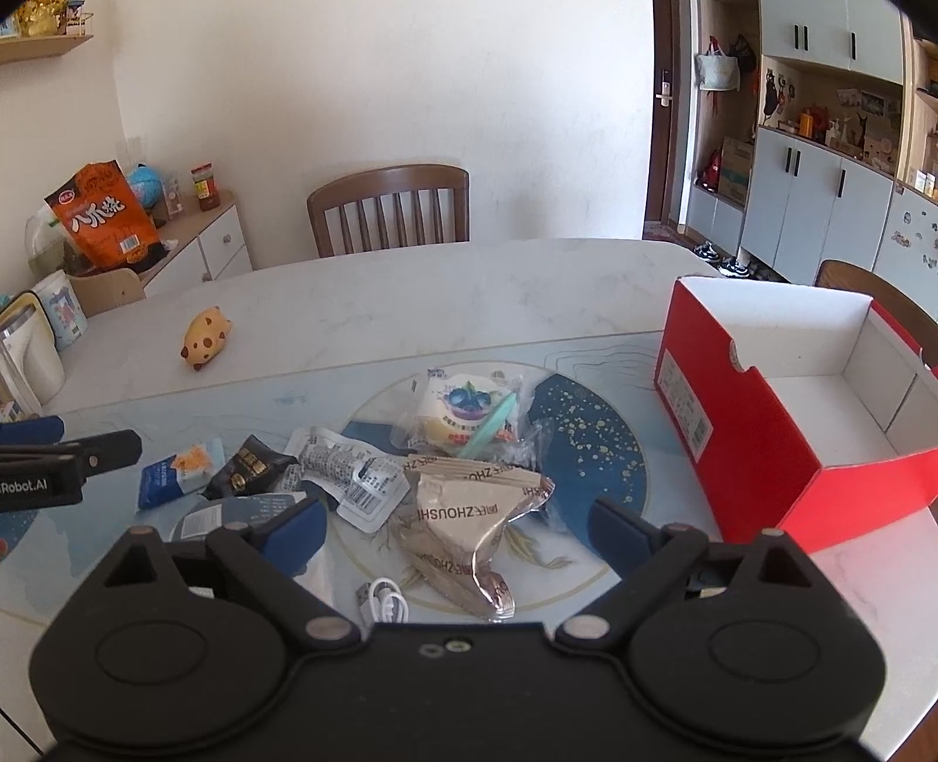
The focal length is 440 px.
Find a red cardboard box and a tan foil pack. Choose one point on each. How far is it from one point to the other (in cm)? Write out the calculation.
Red cardboard box: pixel (799, 398), depth ≈ 34.8 cm
Tan foil pack: pixel (451, 533), depth ≈ 23.0 cm
Gap across the image ≈ 36.1 cm
Depth gap = 34.8 - 23.0 = 11.8 cm
Distance = √(gap across the image² + depth gap²) = √(36.1² + 11.8²) = 38.0 cm
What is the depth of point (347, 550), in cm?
27.1
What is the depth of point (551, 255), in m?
0.613
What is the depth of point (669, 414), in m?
0.350
